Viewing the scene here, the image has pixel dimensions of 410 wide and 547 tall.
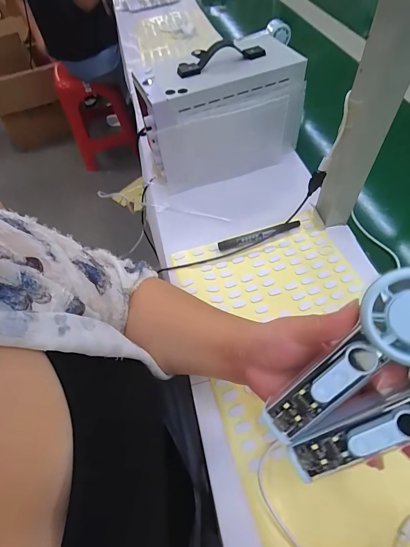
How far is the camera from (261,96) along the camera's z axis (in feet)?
1.567

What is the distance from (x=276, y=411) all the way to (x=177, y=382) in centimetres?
30.5

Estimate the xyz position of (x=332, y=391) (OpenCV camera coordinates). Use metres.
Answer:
(0.085, 0.078, 0.201)

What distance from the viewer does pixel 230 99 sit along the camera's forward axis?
459 mm

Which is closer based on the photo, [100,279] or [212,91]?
[100,279]

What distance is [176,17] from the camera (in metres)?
1.006

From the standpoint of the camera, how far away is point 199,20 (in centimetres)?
91.7

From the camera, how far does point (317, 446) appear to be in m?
0.220

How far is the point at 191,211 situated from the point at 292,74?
0.278 metres

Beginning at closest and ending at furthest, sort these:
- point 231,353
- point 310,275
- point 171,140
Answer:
point 231,353
point 310,275
point 171,140

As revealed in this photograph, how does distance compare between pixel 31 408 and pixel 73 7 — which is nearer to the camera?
pixel 31 408

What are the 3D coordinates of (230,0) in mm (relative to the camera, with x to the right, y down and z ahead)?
(104, -1114, 1186)

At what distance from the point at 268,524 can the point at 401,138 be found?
2.330 feet

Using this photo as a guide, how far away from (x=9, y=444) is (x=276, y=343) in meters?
0.185

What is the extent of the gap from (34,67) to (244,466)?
2.370 meters

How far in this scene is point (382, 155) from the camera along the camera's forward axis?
641mm

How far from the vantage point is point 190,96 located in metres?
0.437

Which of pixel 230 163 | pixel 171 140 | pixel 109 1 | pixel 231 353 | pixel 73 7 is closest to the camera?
pixel 231 353

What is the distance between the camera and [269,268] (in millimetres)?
435

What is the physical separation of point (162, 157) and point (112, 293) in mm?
280

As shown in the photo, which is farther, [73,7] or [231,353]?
[73,7]

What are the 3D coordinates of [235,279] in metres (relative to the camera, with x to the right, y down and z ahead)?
(0.044, 0.007, 0.428)

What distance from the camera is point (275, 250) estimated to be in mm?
449
